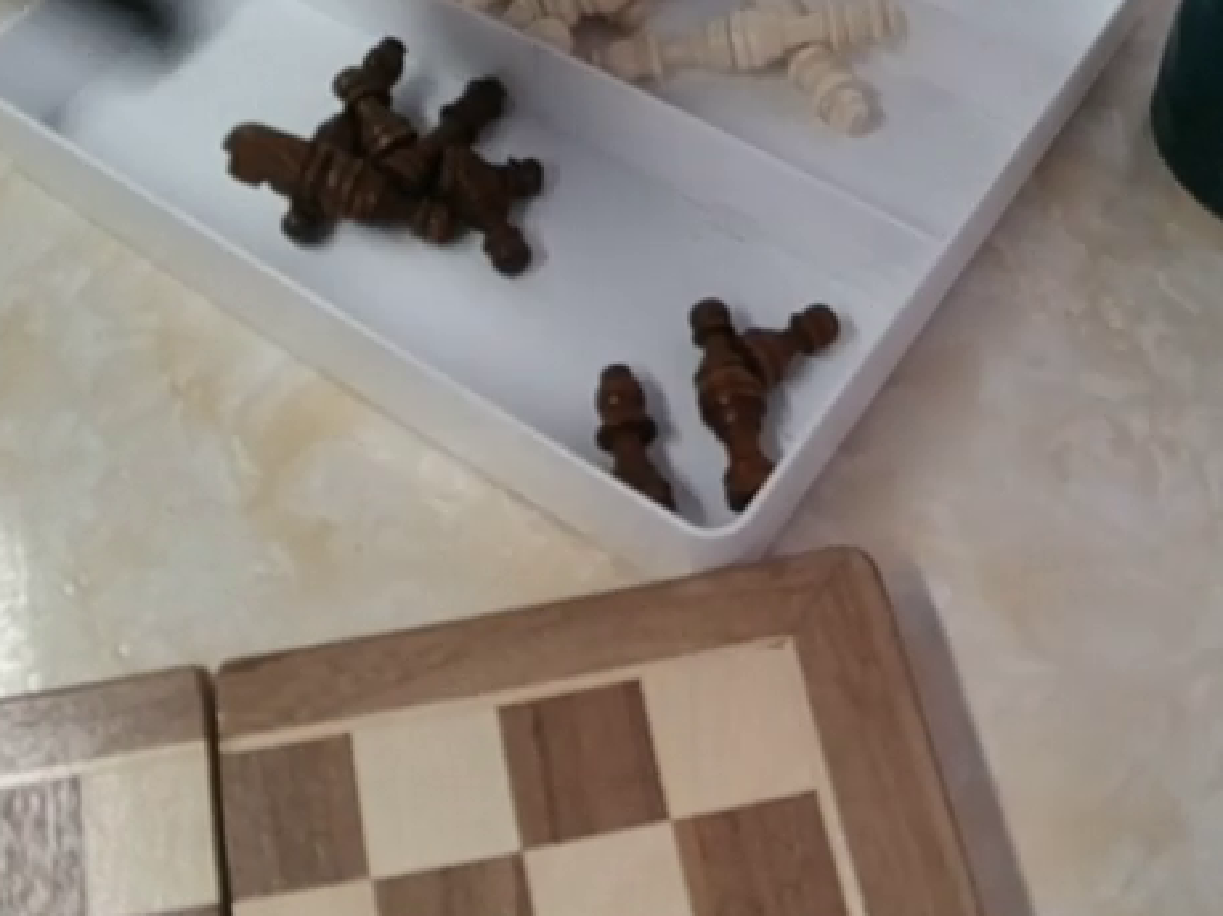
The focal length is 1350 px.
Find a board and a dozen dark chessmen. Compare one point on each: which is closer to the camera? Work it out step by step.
Board: pixel (653, 805), depth ≈ 26.1 cm
Dozen dark chessmen: pixel (364, 168), depth ≈ 34.8 cm
Comparison: 26.1 < 34.8
Answer: board
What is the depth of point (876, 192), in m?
0.381
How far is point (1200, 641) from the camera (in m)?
0.316
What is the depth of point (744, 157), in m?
0.352
